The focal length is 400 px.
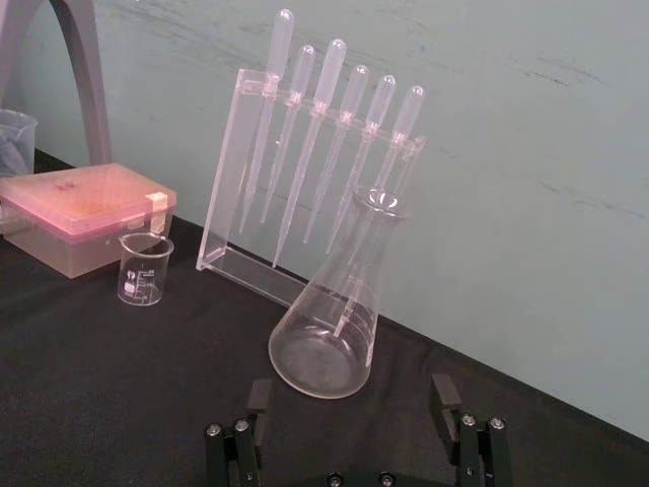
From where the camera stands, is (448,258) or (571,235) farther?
(448,258)

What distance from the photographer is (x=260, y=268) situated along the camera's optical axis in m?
0.425

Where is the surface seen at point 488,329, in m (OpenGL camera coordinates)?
(0.268, -0.133, -0.668)

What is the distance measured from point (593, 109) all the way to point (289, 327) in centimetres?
49.1

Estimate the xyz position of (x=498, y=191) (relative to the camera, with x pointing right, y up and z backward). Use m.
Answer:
(0.252, 0.087, -0.590)

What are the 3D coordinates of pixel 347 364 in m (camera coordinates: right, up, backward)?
(0.015, -0.093, -0.324)

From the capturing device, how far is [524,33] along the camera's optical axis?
20.34 inches

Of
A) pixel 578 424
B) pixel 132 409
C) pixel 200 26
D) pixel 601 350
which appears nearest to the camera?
pixel 132 409

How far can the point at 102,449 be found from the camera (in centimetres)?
22.0

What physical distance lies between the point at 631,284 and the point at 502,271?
0.567 ft

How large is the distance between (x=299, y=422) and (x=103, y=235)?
221 mm

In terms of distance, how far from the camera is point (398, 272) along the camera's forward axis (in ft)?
2.259

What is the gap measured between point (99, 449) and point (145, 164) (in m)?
0.682

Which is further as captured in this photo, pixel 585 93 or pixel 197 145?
pixel 197 145

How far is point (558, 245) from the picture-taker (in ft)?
1.922

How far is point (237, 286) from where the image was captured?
39.1cm

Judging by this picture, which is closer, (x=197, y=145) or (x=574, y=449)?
(x=574, y=449)

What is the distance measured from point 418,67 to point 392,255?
0.964 feet

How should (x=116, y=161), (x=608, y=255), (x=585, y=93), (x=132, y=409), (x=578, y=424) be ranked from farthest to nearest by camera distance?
(x=116, y=161), (x=608, y=255), (x=585, y=93), (x=578, y=424), (x=132, y=409)

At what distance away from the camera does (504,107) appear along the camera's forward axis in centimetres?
55.2

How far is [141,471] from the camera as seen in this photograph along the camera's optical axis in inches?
8.50

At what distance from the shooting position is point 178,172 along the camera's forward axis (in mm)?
773

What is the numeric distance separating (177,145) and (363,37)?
1.294 feet
